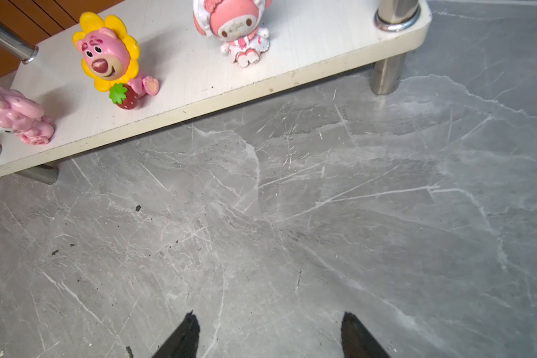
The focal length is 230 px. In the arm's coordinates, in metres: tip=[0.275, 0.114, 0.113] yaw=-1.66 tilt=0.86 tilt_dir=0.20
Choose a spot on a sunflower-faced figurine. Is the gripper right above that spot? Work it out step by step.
Sunflower-faced figurine: at (107, 52)
Spot straight below the gripper: (307, 304)
Offset right in the picture ≈ -0.134 m
Offset up in the picture ≈ 0.183 m
Picture right, in the arm's axes = (cos(yaw), sin(yaw)) = (cos(-1.66), sin(-1.66)) = (-0.089, -0.996)
Picture up, in the arm's axes = (-sin(yaw), cos(yaw)) = (0.996, -0.089)
Move = offset right × picture right + offset up × picture up = -0.134 × (-0.089, -0.996) + 0.183 × (0.996, -0.089) = (0.194, 0.117) m
Goal = tip + move = (0.275, 0.114) + (0.194, 0.117) = (0.469, 0.231) m
Distance to move = √(0.194² + 0.117²) = 0.227 m
Lined up (within 0.02 m)? 0.227 ≥ 0.02, so no
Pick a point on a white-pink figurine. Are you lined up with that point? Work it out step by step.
White-pink figurine: at (233, 28)
Spot straight below the gripper: (307, 304)
Offset right in the picture ≈ -0.026 m
Offset up in the picture ≈ 0.178 m
Picture right, in the arm's axes = (cos(yaw), sin(yaw)) = (cos(-1.66), sin(-1.66)) = (-0.089, -0.996)
Picture up, in the arm's axes = (-sin(yaw), cos(yaw)) = (0.996, -0.089)
Move = offset right × picture right + offset up × picture up = -0.026 × (-0.089, -0.996) + 0.178 × (0.996, -0.089) = (0.180, 0.010) m
Goal = tip + move = (0.275, 0.114) + (0.180, 0.010) = (0.455, 0.124) m
Distance to move = √(0.180² + 0.010²) = 0.180 m
Lined up (within 0.02 m)? 0.180 ≥ 0.02, so no
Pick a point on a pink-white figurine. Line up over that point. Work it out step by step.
Pink-white figurine: at (8, 112)
Spot straight below the gripper: (307, 304)
Offset right in the picture ≈ -0.252 m
Offset up in the picture ≈ 0.157 m
Picture right, in the arm's axes = (cos(yaw), sin(yaw)) = (cos(-1.66), sin(-1.66)) = (-0.089, -0.996)
Picture up, in the arm's axes = (-sin(yaw), cos(yaw)) = (0.996, -0.089)
Move = offset right × picture right + offset up × picture up = -0.252 × (-0.089, -0.996) + 0.157 × (0.996, -0.089) = (0.179, 0.237) m
Goal = tip + move = (0.275, 0.114) + (0.179, 0.237) = (0.454, 0.351) m
Distance to move = √(0.179² + 0.237²) = 0.297 m
Already lined up (within 0.02 m)? 0.297 ≥ 0.02, so no
